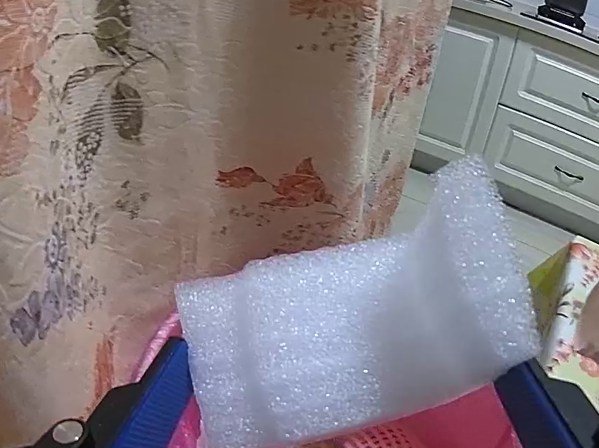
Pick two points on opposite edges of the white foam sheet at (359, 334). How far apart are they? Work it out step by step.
Actual size ≈ 5.2 cm
Opposite edges: (321, 249), (397, 418)
Apparent size = √((397 - 321)² + (418 - 249)²) = 185 px
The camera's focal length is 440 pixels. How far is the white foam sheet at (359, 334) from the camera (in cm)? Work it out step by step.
Depth = focal length · actual size / apparent size = 440 · 5.2 / 185 = 12.4 cm
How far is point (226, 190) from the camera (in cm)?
28.7
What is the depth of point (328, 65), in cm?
27.1
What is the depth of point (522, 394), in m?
0.093
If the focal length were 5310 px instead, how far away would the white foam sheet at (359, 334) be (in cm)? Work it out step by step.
Depth = focal length · actual size / apparent size = 5310 · 5.2 / 185 = 149.3 cm
